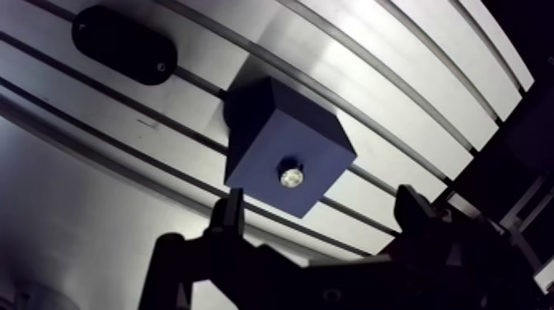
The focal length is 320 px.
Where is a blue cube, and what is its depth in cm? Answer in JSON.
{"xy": [272, 132], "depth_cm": 22.0}
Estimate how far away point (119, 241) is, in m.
0.359
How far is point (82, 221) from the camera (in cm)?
33.8
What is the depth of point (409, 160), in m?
0.324
